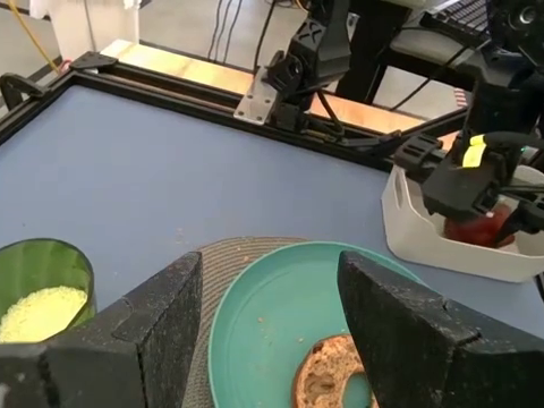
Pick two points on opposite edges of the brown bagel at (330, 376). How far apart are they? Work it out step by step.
True span ≈ 4.0 cm
Opposite edges: (304, 359), (345, 386)
Apparent span = √((345 − 304)² + (386 − 359)²) = 49 px
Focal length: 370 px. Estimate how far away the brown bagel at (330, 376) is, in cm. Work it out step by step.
Distance = focal length × true span / apparent span = 370 × 4.0 / 49 = 30.2 cm
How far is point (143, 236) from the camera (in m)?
0.430
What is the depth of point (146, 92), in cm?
60.3
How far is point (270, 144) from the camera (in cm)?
57.2
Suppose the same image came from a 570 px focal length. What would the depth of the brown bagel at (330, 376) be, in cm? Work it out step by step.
Distance = focal length × true span / apparent span = 570 × 4.0 / 49 = 46.5 cm
